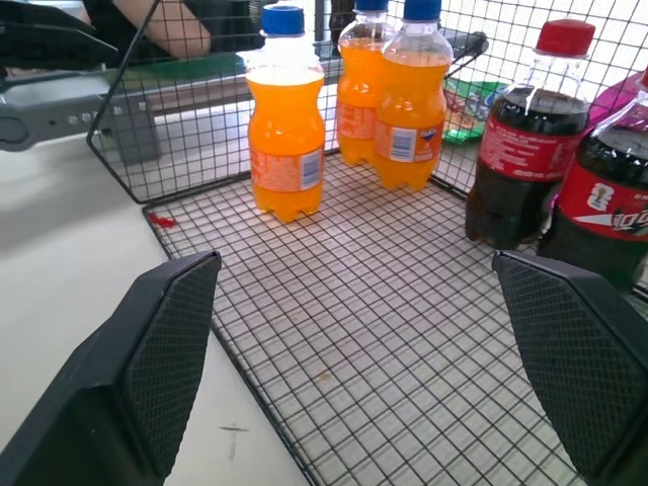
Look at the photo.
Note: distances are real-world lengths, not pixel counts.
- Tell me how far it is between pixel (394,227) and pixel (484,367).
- around 14.4 centimeters
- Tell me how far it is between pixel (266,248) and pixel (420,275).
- around 12.1 centimeters
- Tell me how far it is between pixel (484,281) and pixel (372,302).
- around 8.7 centimeters
